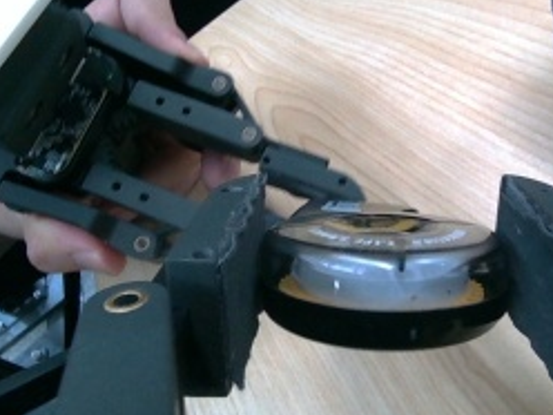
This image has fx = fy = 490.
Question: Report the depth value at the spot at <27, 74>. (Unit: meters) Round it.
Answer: Roughly 0.17 m

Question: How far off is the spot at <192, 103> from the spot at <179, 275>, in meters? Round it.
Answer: Roughly 0.12 m

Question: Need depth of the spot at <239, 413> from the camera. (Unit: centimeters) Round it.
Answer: Roughly 17 cm

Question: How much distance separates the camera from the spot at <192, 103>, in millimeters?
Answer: Roughly 178 mm

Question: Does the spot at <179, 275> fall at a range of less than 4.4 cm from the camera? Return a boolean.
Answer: False

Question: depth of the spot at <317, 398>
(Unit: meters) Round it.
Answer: Roughly 0.15 m

